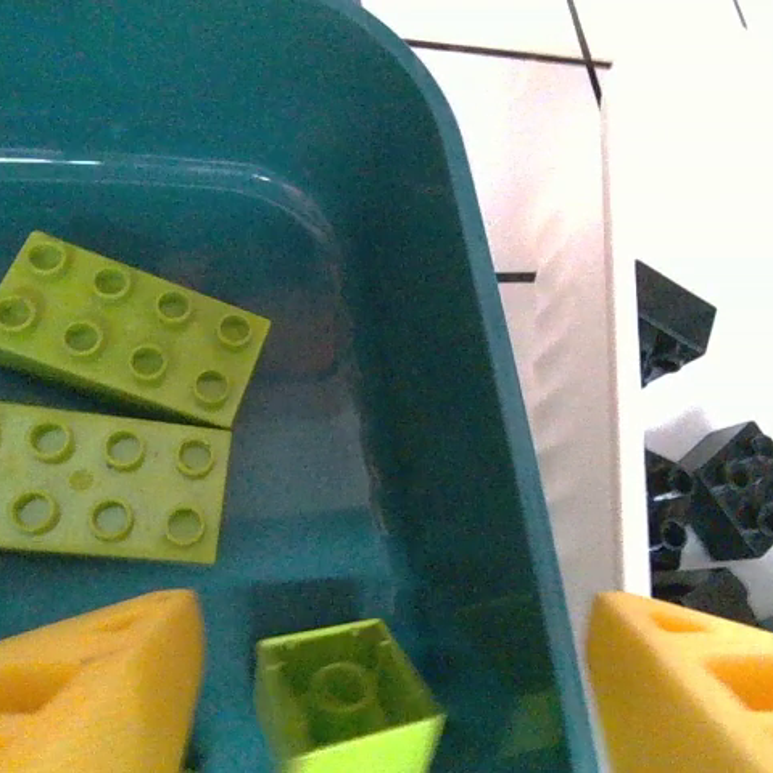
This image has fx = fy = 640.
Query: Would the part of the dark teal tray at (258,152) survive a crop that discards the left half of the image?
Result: No
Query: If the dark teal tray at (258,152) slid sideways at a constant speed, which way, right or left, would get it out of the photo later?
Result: Right
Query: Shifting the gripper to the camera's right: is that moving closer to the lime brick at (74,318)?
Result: No
